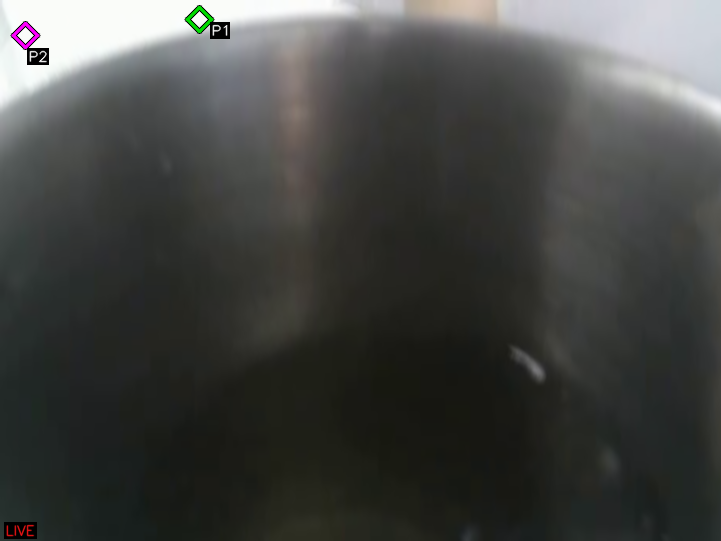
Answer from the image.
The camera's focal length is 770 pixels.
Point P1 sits 28.0 inches from the camera.
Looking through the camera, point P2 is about 26.6 inches away.
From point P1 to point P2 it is 6.0 inches.
